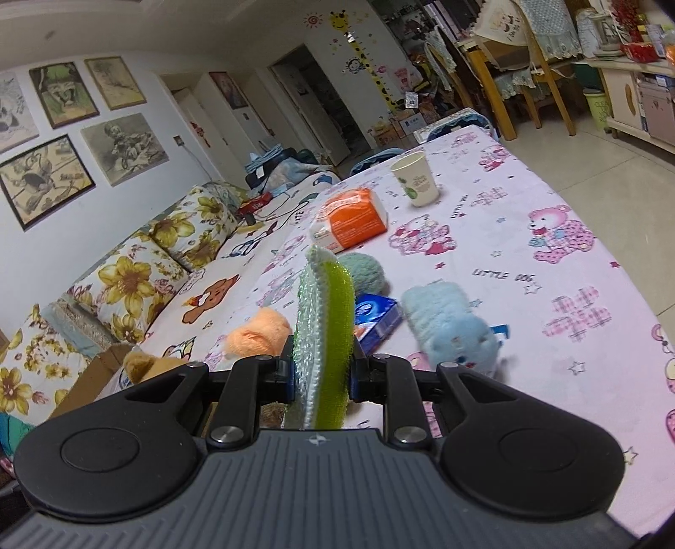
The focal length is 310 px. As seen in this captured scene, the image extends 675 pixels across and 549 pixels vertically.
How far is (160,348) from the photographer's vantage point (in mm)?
841

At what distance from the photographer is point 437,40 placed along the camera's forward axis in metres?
1.461

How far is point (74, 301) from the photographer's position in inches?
37.96

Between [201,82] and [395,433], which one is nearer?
[395,433]

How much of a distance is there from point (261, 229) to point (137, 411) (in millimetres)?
1360

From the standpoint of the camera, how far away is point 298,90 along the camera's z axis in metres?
3.753

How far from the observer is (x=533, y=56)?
1.038 meters

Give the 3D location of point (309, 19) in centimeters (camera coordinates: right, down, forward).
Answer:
(-12.8, -305.4, 289.1)

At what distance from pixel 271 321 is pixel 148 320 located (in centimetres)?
95.3

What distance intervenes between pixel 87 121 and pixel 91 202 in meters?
0.549

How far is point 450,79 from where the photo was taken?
6.544 feet

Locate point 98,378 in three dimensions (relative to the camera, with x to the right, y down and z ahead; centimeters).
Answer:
(-40.0, 18.8, 44.5)

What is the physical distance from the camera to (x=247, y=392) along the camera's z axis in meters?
0.076

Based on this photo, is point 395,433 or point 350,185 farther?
point 350,185

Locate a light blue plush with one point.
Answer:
[446, 325]

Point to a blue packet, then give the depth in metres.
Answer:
[375, 317], 0.274 metres

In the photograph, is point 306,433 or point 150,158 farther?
point 150,158

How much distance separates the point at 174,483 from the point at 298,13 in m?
4.237

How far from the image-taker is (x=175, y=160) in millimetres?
1880

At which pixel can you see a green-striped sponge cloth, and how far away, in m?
(327, 333), 0.108 m

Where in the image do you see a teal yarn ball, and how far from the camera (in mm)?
(365, 272), 325 mm
